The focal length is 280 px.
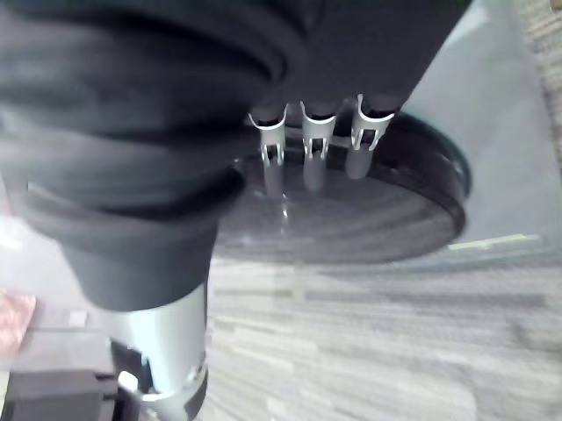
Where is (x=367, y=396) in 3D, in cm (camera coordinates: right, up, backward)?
(20.1, -34.7, -56.2)

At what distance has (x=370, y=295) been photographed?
23.50 inches

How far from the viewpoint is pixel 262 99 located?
6.8cm

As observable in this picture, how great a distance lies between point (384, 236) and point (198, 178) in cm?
27.1

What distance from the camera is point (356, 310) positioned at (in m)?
0.62

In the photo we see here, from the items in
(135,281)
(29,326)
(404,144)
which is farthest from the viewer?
(29,326)

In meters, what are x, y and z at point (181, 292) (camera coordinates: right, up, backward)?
(-0.030, -0.024, -0.097)

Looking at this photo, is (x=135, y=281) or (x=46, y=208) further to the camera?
(x=135, y=281)

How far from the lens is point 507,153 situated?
8.46 inches

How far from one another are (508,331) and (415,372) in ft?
0.55

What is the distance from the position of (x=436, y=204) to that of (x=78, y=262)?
0.24m

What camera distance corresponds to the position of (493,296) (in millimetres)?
433

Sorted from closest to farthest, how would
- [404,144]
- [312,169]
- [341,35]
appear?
1. [341,35]
2. [312,169]
3. [404,144]

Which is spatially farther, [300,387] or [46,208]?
[300,387]

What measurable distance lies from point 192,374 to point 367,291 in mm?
545

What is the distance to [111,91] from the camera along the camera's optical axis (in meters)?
0.05

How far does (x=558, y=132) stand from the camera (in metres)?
0.28

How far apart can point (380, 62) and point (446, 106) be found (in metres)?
0.15

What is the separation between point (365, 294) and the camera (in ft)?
1.99

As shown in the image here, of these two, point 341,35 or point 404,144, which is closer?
point 341,35

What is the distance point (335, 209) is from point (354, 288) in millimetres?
431

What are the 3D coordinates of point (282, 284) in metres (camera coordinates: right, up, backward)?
(0.044, -0.182, -0.833)

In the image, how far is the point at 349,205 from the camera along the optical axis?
0.25 meters
